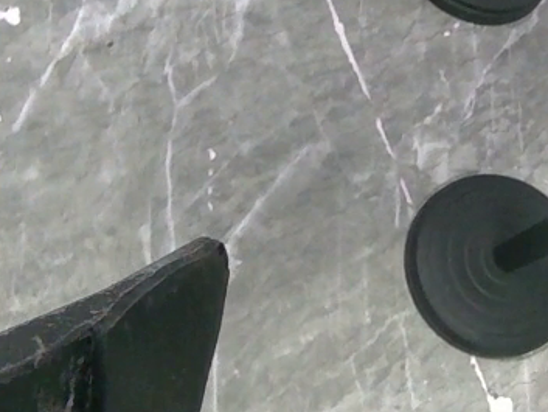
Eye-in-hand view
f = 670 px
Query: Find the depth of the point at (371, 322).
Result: In camera coordinates, the point at (371, 322) has a depth of 14.8in.
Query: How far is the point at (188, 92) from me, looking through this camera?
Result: The point at (188, 92) is at a depth of 15.9in.
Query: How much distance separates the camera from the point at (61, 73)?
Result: In this image, the depth of the point at (61, 73) is roughly 15.8in.
